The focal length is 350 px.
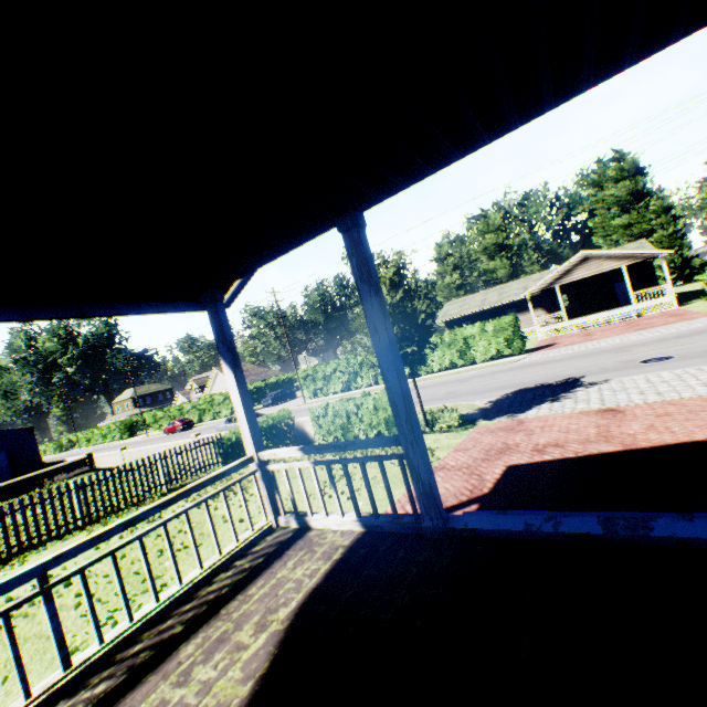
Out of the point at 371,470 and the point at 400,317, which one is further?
the point at 400,317

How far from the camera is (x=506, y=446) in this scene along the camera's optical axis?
881cm

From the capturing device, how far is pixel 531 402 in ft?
42.3

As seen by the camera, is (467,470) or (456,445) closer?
(467,470)

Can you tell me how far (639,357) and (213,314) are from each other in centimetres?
1780

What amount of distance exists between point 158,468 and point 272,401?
31572 millimetres

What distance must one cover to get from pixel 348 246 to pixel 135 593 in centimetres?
628

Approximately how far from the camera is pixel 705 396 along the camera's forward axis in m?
9.31

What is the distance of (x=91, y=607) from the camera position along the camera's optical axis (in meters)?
3.25

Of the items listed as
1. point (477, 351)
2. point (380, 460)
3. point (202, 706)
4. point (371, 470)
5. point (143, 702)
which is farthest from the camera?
point (477, 351)

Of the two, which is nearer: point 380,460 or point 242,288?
point 380,460

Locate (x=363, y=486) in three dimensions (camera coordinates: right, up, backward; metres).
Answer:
(0.24, -3.03, -8.05)

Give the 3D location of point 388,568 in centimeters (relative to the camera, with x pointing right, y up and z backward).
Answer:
(33, -206, -339)

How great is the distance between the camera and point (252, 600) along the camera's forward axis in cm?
349

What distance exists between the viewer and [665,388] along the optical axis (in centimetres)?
1049

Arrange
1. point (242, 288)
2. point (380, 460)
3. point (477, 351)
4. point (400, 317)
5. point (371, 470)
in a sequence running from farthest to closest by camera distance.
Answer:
point (477, 351)
point (400, 317)
point (371, 470)
point (242, 288)
point (380, 460)

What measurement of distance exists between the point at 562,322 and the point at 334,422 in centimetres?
2691

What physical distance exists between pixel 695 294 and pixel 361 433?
132ft

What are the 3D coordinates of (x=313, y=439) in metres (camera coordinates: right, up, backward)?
(-1.88, -3.99, -16.48)

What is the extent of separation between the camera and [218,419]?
151 ft

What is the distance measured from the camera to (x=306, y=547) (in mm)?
4223

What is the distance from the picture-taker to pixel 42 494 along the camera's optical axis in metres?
9.14

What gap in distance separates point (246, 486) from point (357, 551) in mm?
6070
